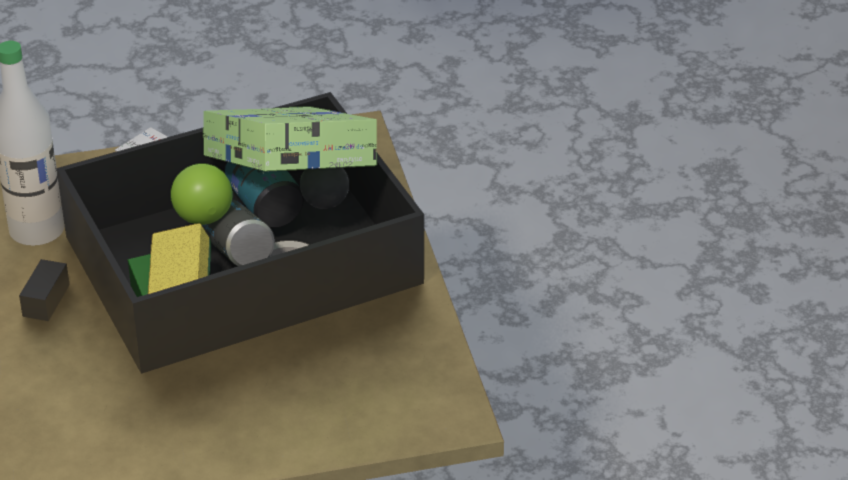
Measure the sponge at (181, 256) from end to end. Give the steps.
Real size ≈ 7.9 cm
Edge pixels: (150, 263), (210, 250)
Size in the image = √((210 − 150)² + (263 − 250)²) = 61 px
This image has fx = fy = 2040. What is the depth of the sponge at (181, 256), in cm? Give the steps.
Distance = focal length × real size ÷ size in the image = 2040 × 7.9 ÷ 61 = 264.2 cm
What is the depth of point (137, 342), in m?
2.56
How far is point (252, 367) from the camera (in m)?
2.60
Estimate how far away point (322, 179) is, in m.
2.71
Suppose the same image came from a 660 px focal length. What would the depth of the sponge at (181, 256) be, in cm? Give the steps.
Distance = focal length × real size ÷ size in the image = 660 × 7.9 ÷ 61 = 85.5 cm
